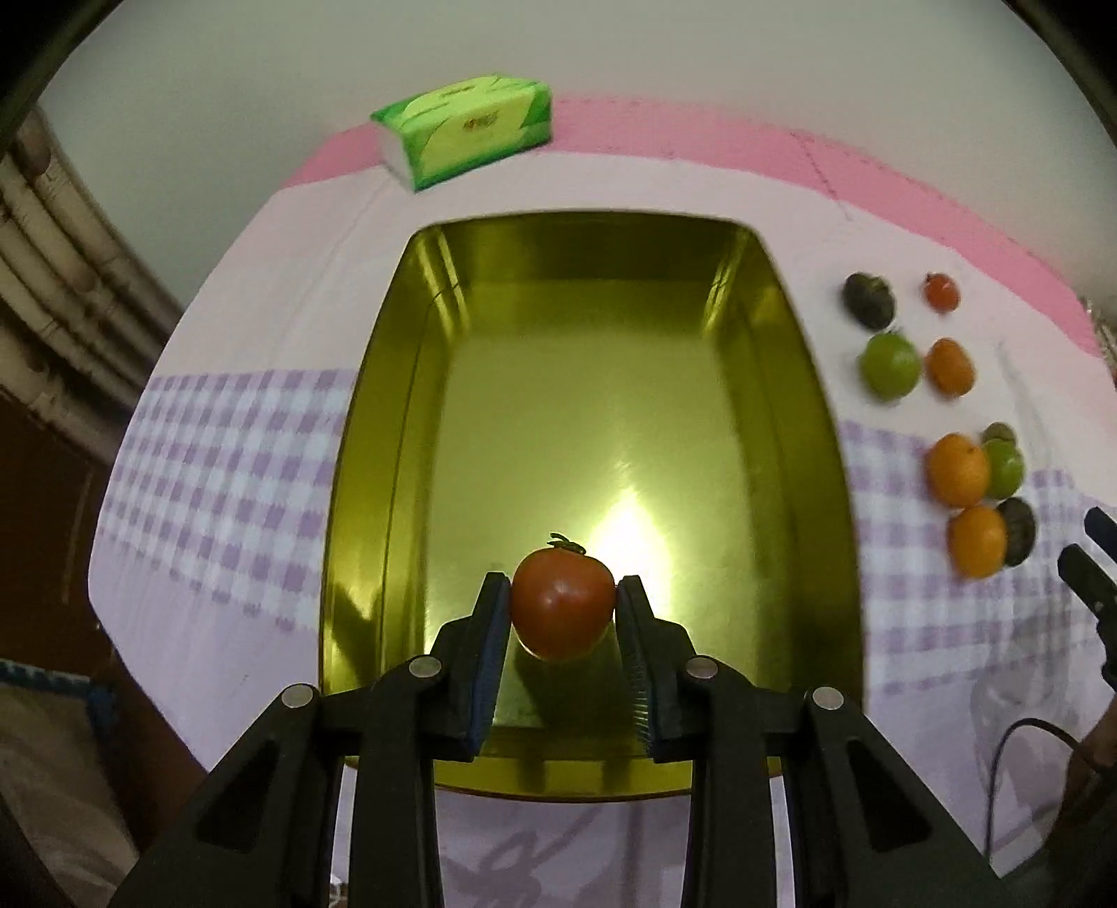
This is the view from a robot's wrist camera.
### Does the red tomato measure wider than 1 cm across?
yes

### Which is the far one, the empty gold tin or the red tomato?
the empty gold tin

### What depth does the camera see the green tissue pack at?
roughly 24.8 cm

